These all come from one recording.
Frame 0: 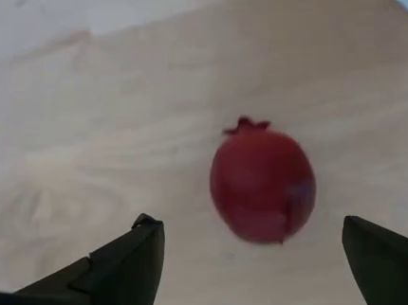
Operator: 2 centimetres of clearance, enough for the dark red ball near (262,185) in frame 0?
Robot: no
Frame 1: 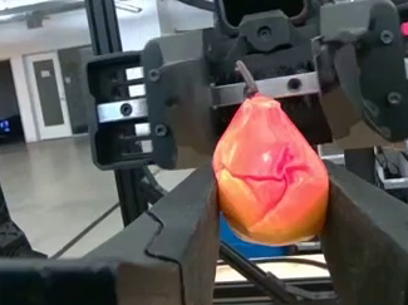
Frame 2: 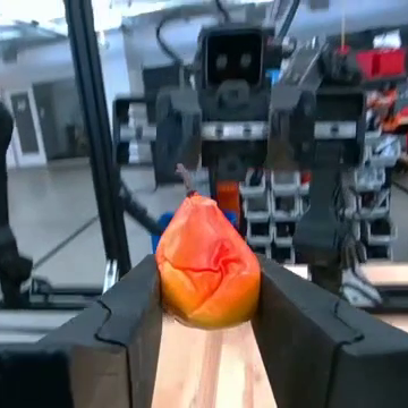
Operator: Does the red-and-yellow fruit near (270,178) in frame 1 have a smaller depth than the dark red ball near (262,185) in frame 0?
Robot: yes
